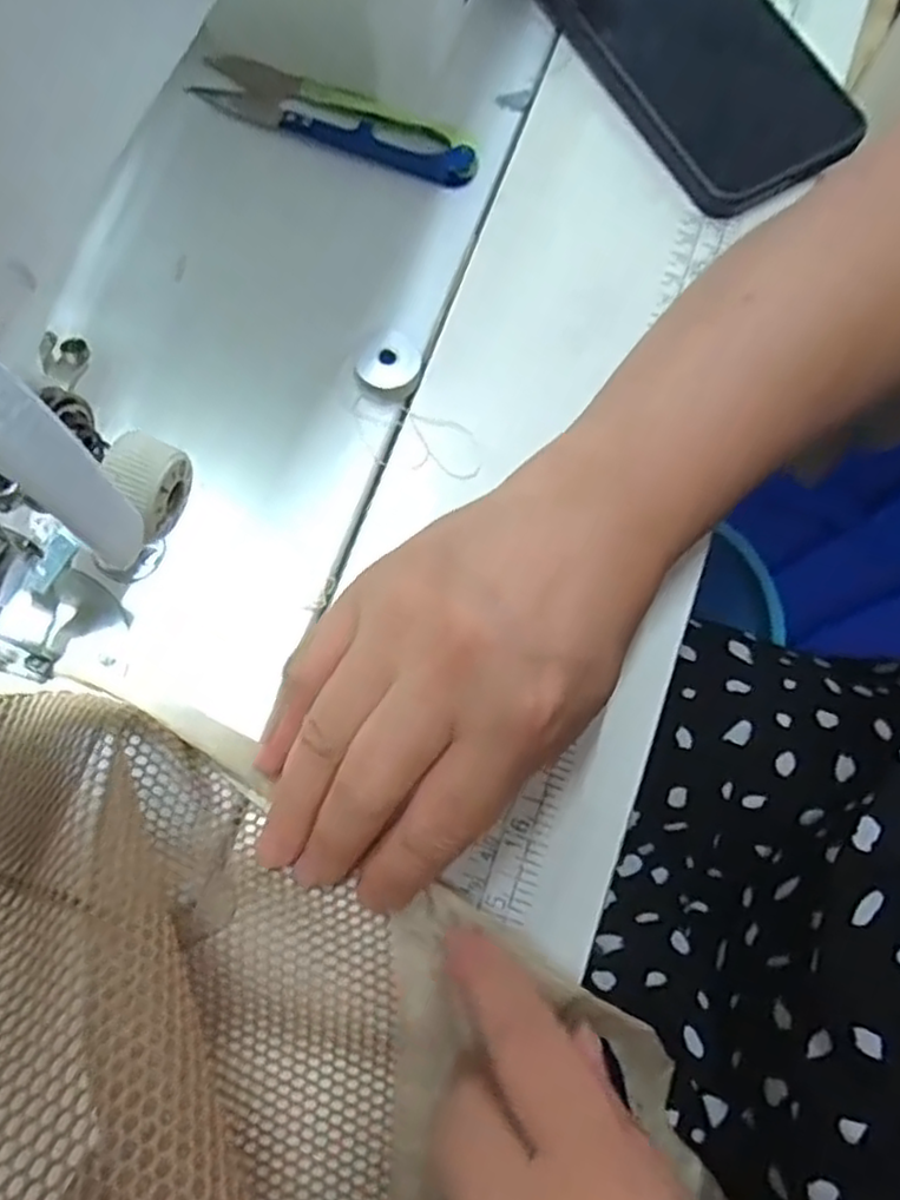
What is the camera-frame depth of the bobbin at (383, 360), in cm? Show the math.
Edge pixels: (389, 330), (389, 399)
Real span parallel to the image plane ≈ 2.6 cm
Apparent span = 399 − 330 = 69 px
Focal length ≈ 800 px
Distance from the camera = focal length × real span ÷ apparent span = 800 × 2.6 ÷ 69 = 30.1 cm
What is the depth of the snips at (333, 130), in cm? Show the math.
Edge pixels: (195, 84), (474, 178)
Real span parallel to the image plane ≈ 11.9 cm
Apparent span = √((474 − 195)² + (178 − 84)²) = 294 px
Distance from the camera = focal length × real span ÷ apparent span = 800 × 11.9 ÷ 294 = 32.4 cm
